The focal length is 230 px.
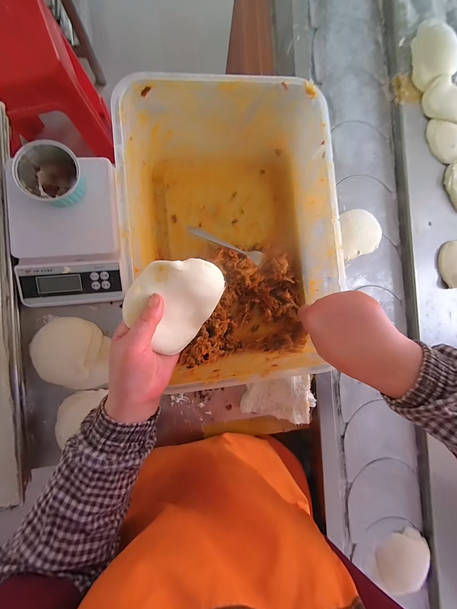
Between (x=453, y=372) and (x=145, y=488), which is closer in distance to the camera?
(x=453, y=372)

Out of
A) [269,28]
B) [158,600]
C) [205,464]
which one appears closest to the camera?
[158,600]

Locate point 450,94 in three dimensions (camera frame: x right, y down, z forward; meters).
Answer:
(0.395, -0.373, 0.402)

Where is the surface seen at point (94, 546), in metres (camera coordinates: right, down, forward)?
(-0.130, 0.235, 0.220)

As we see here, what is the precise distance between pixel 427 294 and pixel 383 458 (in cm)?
29.9

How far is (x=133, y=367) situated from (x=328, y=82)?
0.567 metres

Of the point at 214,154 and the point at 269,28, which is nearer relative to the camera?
the point at 214,154

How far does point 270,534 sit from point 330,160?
41.4 centimetres

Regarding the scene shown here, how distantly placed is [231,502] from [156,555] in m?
0.074

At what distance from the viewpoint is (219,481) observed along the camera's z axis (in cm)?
25.8

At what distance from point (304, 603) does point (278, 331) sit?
0.298 m

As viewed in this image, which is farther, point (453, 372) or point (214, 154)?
point (214, 154)

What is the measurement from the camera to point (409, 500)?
0.408 m

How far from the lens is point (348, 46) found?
16.38 inches

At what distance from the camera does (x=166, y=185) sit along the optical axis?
1.290 feet

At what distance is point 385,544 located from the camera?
1.274 feet

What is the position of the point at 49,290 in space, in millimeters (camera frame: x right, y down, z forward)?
(-273, -22, 346)

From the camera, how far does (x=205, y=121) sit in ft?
1.138

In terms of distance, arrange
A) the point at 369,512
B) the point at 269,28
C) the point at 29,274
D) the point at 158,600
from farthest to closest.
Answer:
1. the point at 269,28
2. the point at 369,512
3. the point at 29,274
4. the point at 158,600

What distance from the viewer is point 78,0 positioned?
1058 millimetres

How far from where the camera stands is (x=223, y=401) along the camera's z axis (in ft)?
1.293

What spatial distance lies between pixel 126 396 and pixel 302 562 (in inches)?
7.71

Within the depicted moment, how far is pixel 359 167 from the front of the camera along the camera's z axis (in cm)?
40.9
